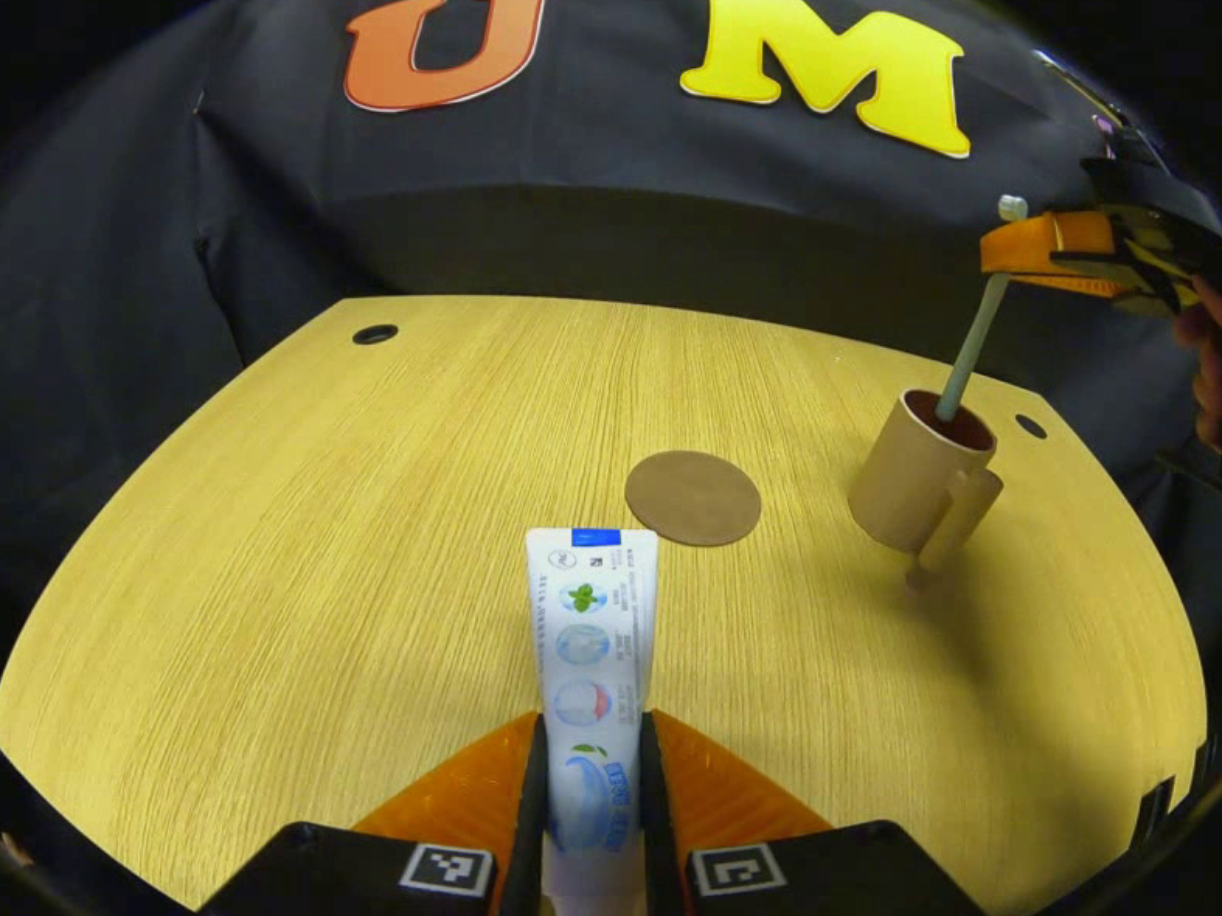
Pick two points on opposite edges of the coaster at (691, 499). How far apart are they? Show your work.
True size ≈ 9.1 cm
Edge pixels: (624, 499), (761, 499)
Size in the image = 761 - 624 = 137 px
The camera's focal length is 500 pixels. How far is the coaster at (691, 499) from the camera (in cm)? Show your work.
Distance = focal length * true size / size in the image = 500 * 9.1 / 137 = 33.2 cm
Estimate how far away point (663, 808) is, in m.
0.092
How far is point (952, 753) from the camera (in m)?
0.191
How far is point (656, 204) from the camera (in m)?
0.428
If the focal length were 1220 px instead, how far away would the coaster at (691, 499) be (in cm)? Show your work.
Distance = focal length * true size / size in the image = 1220 * 9.1 / 137 = 81.0 cm
